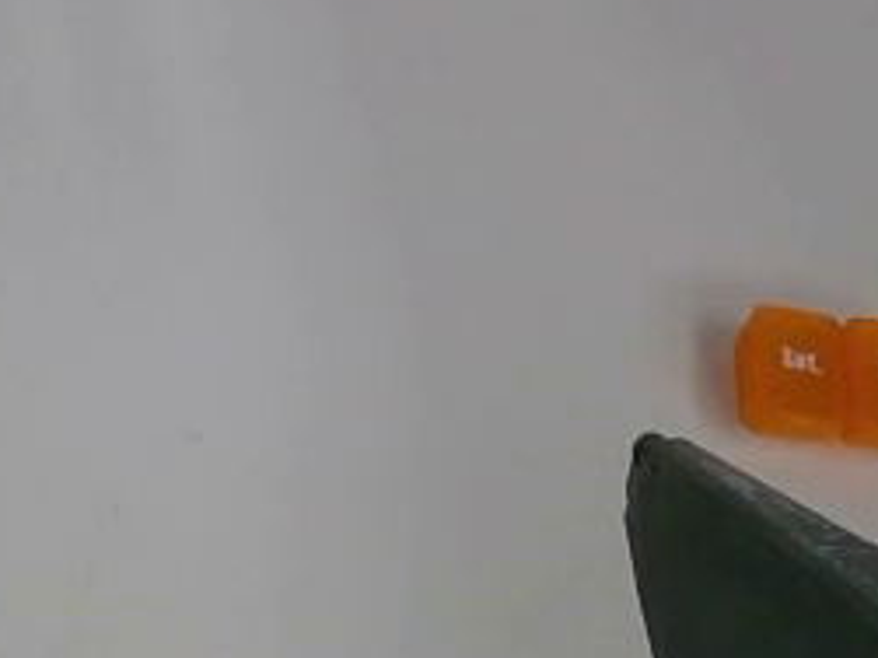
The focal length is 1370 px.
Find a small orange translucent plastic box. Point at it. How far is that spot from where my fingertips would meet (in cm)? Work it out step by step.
Where the fingertips would meet: at (226, 481), depth ≈ 14.9 cm
Small orange translucent plastic box: at (865, 379), depth ≈ 41.1 cm
Ahead = object depth − fingertip depth = 41.1 − 14.9 = 26.2 cm
Right of the fingertips ≈ 19.0 cm
Down from the fingertips ≈ 0.1 cm
Straight-line distance = √(ahead² + right² + down²) = √(26.2² + 19.0² + 0.1²) = 32.4 cm
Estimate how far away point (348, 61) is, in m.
0.489
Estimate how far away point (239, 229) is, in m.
0.448
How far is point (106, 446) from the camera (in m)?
0.405
